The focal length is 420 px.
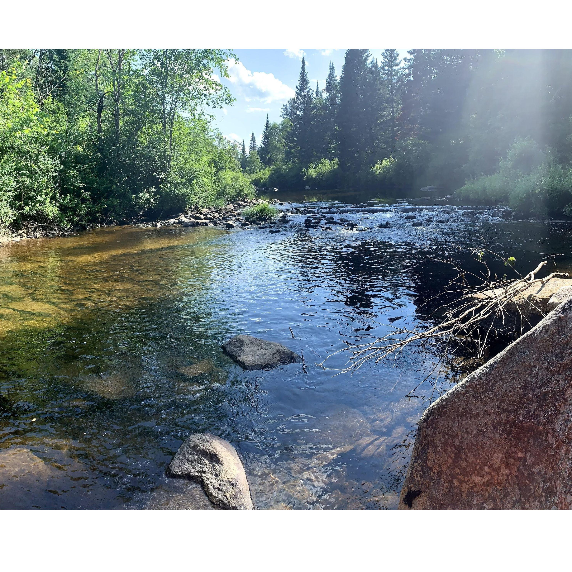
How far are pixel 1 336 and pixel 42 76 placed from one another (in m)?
44.5

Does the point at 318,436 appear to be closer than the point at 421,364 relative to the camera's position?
Yes

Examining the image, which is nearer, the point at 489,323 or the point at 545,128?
the point at 489,323

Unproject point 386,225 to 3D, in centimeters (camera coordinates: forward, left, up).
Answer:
(2100, -499, 302)

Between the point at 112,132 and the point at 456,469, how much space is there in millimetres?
30826

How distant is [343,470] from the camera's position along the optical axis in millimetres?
4415

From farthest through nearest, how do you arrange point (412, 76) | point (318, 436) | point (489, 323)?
point (412, 76) > point (489, 323) > point (318, 436)

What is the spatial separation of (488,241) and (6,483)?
52.5 feet

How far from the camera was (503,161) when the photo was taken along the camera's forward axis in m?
27.4

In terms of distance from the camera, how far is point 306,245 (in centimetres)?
1736

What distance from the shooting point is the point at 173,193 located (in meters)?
27.4

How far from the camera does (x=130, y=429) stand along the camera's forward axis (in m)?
5.02

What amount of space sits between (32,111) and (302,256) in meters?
16.3

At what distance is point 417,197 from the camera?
33.3 m

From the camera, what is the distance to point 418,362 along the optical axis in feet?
22.6

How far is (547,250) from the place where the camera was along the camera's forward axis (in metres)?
13.6

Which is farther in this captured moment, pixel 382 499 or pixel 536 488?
pixel 382 499

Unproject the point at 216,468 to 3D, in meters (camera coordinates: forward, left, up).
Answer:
(4.13, 0.69, -1.78)

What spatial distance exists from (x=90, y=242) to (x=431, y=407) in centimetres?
1858

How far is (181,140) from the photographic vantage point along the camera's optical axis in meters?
30.5

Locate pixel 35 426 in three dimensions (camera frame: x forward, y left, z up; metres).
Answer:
(4.99, 2.98, -1.68)

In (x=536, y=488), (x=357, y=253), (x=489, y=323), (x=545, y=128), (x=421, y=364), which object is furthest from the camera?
(x=545, y=128)

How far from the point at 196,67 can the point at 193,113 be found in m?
3.09
